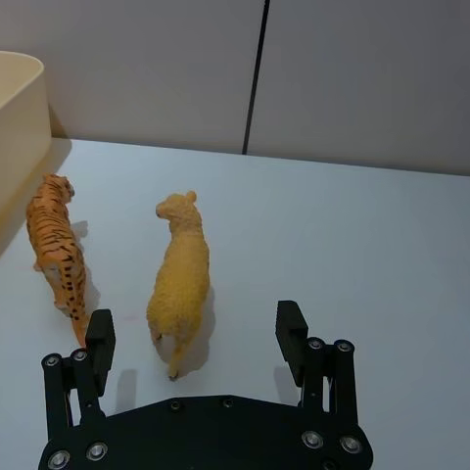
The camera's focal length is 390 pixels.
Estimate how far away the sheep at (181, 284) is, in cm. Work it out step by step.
Physical span ≈ 2.8 cm
Edges: (154, 282), (210, 288)
Apparent span = √((210 - 154)² + (288 - 282)²) = 56 px
Distance = focal length · physical span / apparent span = 390 · 2.8 / 56 = 19.5 cm
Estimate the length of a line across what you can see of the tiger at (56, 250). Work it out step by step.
Physical span ≈ 9.2 cm
Edges: (45, 176), (66, 316)
Apparent span = √((66 - 45)² + (316 - 176)²) = 142 px
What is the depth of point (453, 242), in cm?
31.5
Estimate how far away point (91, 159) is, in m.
0.373
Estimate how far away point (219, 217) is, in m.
0.324
